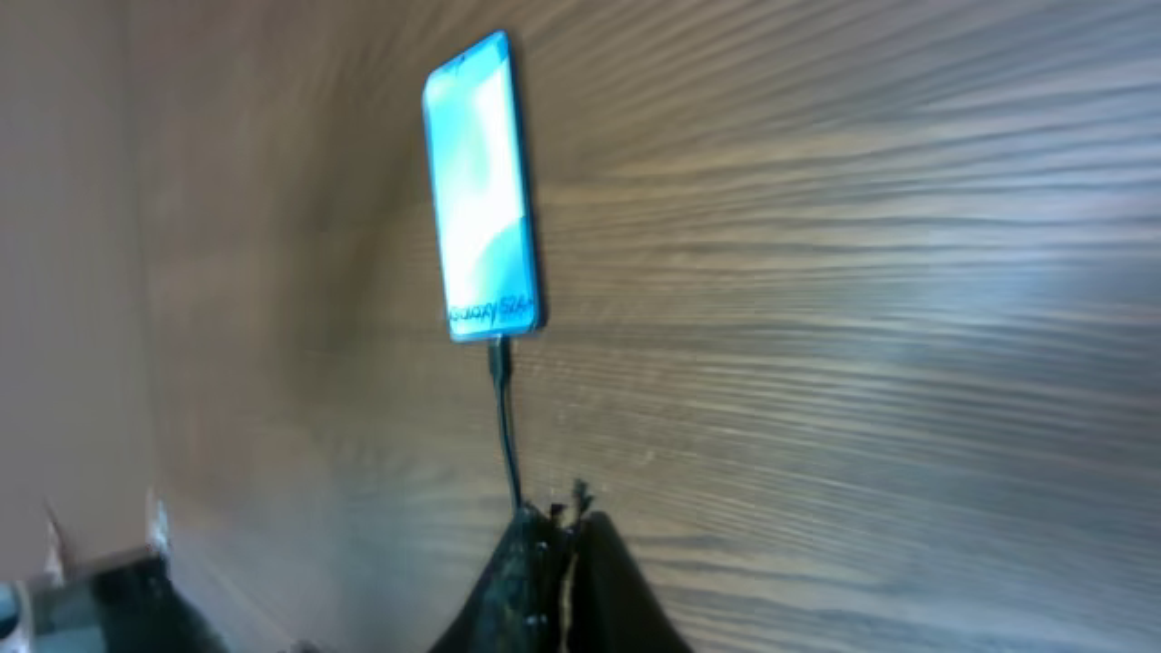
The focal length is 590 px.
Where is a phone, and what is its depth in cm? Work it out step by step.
Position in the image: (468, 89)
Endpoints: (464, 53), (497, 334)
Span in pixels = √((497 - 464)² + (334 - 53)²) = 283 px
Real span ≈ 15.6 cm
Depth = focal length × real span / span in pixels = 590 × 15.6 / 283 = 32.5 cm
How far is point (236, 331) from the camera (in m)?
0.575
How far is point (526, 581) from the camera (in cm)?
6.7
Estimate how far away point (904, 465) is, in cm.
20.3
